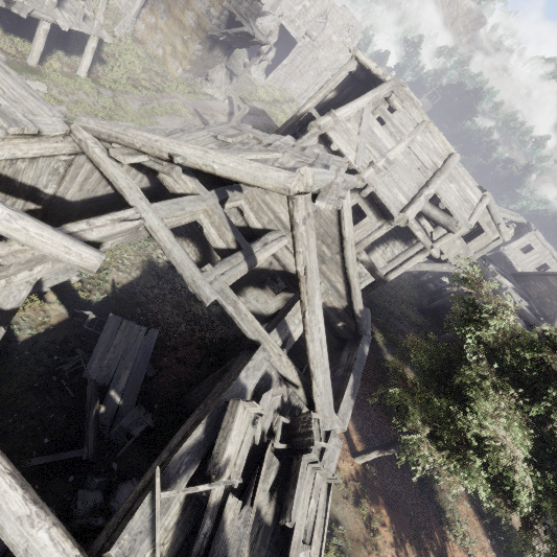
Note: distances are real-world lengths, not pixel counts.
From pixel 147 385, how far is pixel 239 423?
5334 millimetres

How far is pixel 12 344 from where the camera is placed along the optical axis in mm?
8138

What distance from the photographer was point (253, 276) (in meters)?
12.6

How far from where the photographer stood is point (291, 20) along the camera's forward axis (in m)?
38.8

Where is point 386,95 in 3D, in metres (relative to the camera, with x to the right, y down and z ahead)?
(5.19, -8.88, 16.12)

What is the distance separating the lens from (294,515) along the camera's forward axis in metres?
5.46

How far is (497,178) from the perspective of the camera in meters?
67.0

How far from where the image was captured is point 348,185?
30.0 ft

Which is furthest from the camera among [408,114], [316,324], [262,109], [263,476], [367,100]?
[262,109]

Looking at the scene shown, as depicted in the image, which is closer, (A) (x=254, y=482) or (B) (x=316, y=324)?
(A) (x=254, y=482)

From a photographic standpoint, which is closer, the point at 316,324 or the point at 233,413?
the point at 233,413

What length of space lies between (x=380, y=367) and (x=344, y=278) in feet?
27.5

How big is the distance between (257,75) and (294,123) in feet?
88.6

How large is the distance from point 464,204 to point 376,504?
12.5 meters

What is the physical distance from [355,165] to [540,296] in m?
18.7

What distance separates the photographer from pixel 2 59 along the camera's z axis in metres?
7.14

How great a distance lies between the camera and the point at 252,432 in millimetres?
5672

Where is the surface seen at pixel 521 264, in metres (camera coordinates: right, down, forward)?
(23.03, -1.34, 32.57)

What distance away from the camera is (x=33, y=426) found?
7348mm

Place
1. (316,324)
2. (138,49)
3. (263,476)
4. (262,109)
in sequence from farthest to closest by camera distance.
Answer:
(262,109) > (138,49) > (316,324) > (263,476)

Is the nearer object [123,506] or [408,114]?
[123,506]

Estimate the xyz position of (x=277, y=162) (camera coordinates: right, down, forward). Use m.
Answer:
(-0.03, -2.62, 7.45)

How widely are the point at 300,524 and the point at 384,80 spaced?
17685 mm
